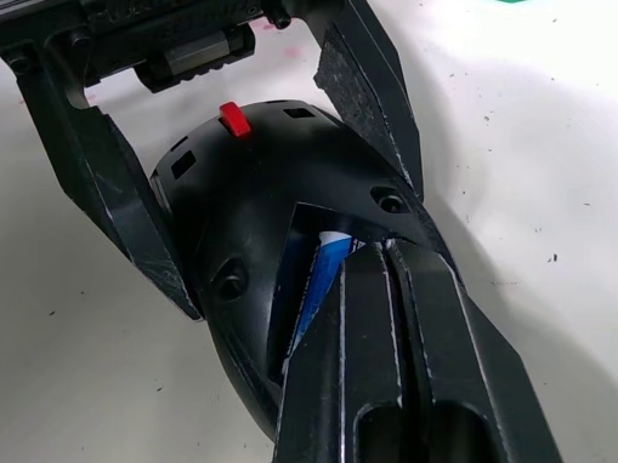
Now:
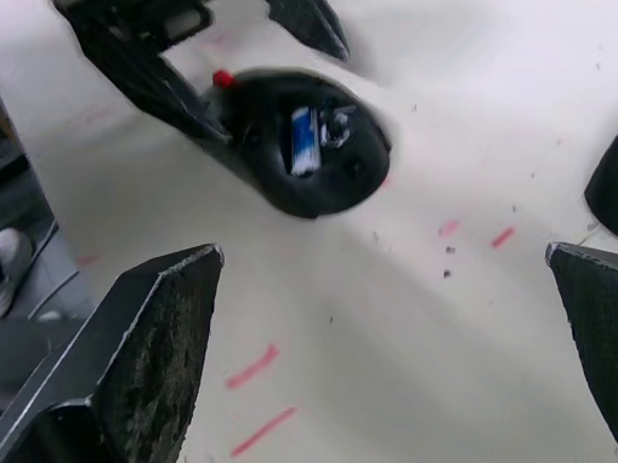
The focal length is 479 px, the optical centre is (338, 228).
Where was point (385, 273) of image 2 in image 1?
out of view
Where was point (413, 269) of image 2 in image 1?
out of view
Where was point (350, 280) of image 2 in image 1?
out of view
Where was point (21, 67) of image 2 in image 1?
out of view
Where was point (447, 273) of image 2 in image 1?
out of view
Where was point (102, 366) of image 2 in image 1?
on the gripper
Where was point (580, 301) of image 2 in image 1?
on the gripper
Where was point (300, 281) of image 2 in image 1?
out of view
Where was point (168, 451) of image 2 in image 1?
on the gripper
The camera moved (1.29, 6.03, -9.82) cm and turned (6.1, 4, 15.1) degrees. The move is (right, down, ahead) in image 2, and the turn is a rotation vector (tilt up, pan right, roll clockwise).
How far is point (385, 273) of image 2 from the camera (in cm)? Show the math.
Same point in image 1: out of view, so can't triangulate
Estimated depth ≈ 17.4 cm
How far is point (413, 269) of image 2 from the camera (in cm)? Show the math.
Same point in image 1: out of view, so can't triangulate
Estimated depth ≈ 17.1 cm
